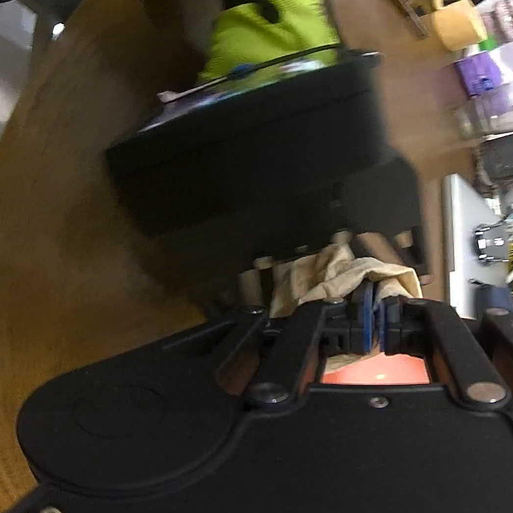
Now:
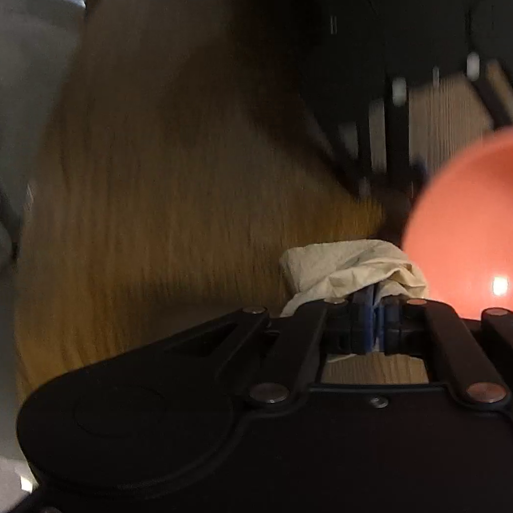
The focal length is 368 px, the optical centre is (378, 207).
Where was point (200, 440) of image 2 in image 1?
on the gripper
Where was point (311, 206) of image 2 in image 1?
hidden
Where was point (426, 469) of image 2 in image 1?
on the gripper
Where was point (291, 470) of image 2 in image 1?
on the gripper
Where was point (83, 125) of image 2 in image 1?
out of view
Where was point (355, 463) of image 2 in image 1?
on the gripper
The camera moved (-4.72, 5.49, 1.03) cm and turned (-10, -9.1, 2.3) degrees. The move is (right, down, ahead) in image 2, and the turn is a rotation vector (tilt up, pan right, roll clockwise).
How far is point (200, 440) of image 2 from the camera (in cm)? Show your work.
Same point in image 1: it moves with the camera, so can't triangulate
Depth ≈ 4.1 cm
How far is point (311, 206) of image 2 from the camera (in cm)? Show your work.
Same point in image 1: hidden, so can't triangulate
Depth ≈ 19.8 cm
